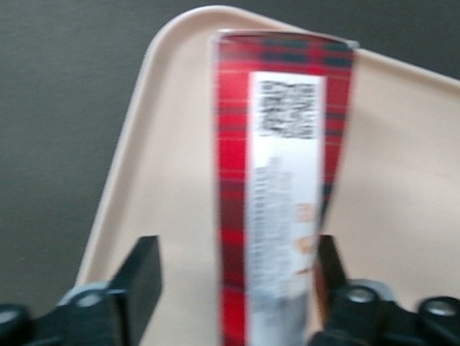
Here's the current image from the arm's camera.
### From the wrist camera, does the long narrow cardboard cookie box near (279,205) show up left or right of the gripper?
Right, that's it.

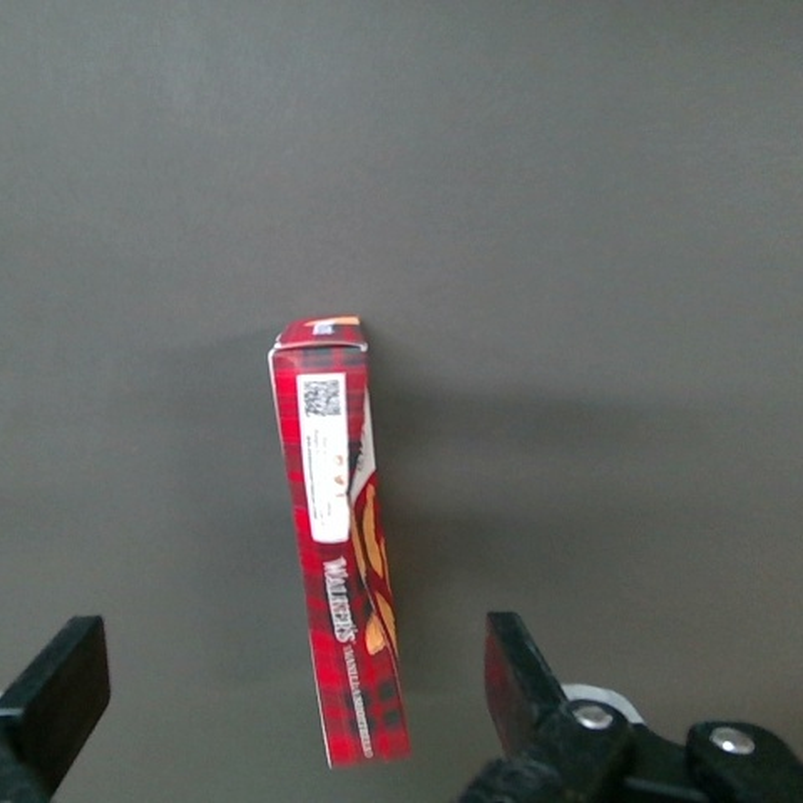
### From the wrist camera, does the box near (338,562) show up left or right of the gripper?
Right, that's it.

